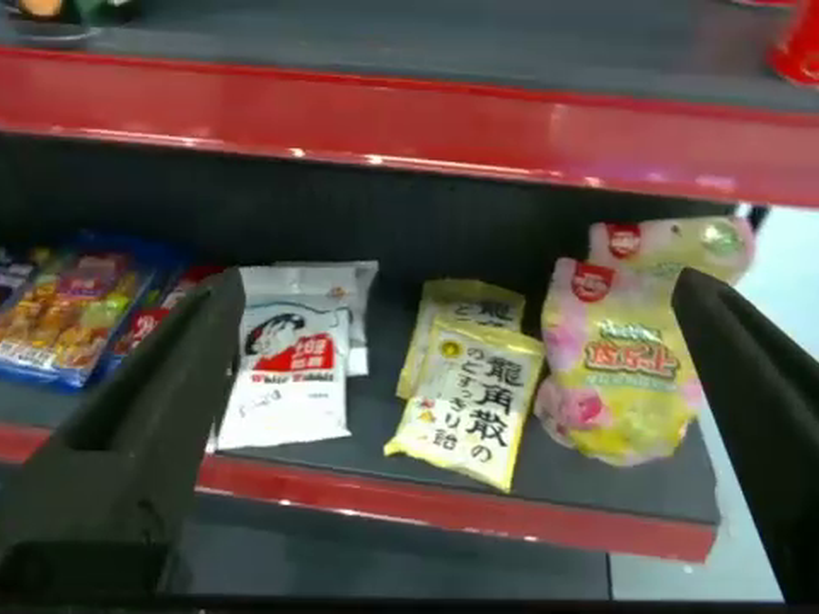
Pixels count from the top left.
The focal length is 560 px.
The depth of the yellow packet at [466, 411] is 0.594 meters.
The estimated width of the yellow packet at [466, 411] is 0.118 meters.
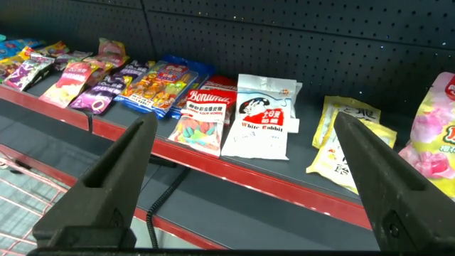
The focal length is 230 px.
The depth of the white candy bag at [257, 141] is 0.498 meters.
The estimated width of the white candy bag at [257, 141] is 0.118 meters.
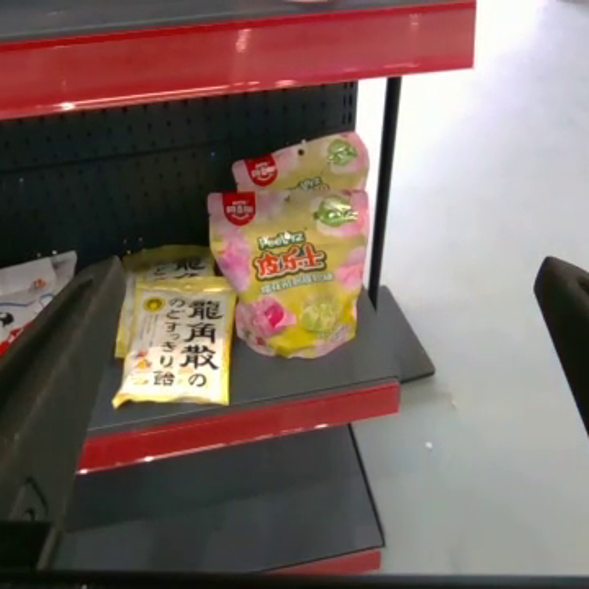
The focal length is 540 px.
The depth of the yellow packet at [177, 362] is 0.631 meters.
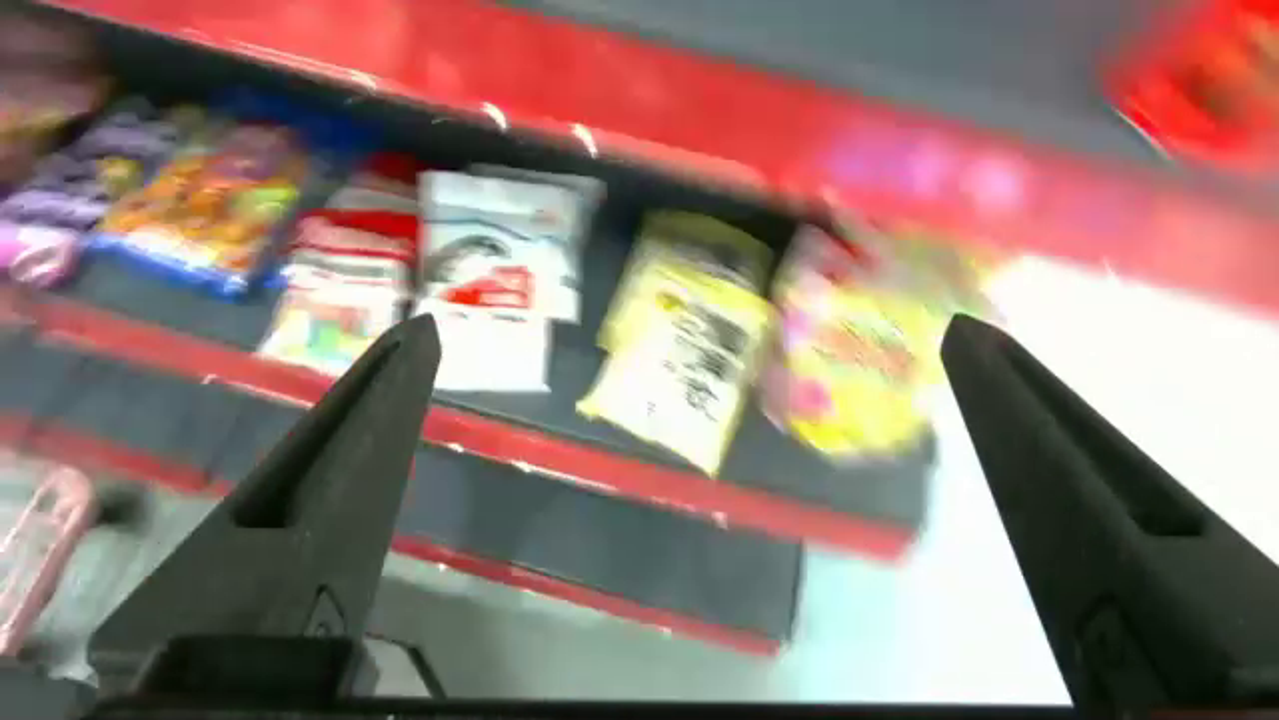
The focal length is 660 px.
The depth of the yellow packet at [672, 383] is 0.618 meters.
